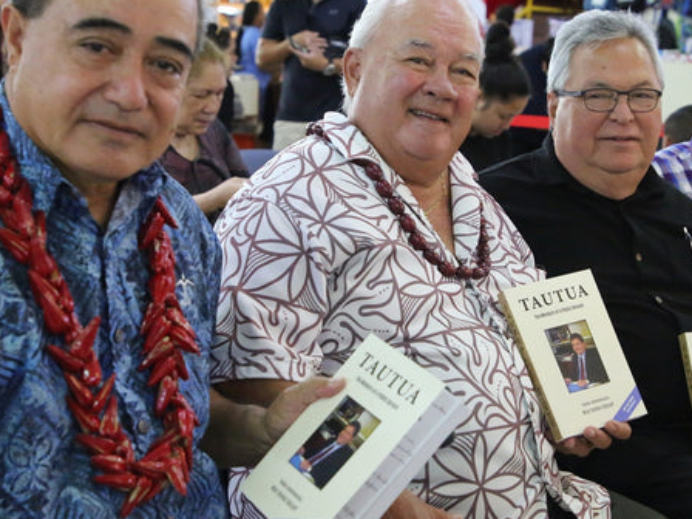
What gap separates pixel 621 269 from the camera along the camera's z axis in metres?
2.49

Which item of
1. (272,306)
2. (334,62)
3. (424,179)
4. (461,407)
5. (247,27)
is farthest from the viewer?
(247,27)

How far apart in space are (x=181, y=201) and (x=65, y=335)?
378mm

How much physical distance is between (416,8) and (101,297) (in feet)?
3.61

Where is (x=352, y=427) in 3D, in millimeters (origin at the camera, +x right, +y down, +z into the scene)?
(10, 241, 1450)

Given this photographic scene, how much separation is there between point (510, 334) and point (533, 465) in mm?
264

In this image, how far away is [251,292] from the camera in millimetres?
1799

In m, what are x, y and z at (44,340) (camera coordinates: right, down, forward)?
(-0.36, 0.10, 1.24)

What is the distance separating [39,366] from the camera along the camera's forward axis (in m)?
1.22

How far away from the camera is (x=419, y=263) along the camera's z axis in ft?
6.37

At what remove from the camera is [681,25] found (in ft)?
31.5

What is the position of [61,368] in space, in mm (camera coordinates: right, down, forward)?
(-349, 134, 1254)

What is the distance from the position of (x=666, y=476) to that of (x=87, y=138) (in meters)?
1.51

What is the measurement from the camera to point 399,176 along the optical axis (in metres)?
2.10

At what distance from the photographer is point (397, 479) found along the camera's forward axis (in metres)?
1.42

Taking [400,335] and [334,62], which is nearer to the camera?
[400,335]

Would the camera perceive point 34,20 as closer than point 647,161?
Yes

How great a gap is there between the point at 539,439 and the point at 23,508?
3.51 feet

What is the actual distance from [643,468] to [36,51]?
1.58m

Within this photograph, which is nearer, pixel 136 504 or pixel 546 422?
pixel 136 504

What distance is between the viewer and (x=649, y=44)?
2.65 m

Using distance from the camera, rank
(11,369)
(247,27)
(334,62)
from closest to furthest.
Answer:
(11,369)
(334,62)
(247,27)

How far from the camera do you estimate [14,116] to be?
132 centimetres
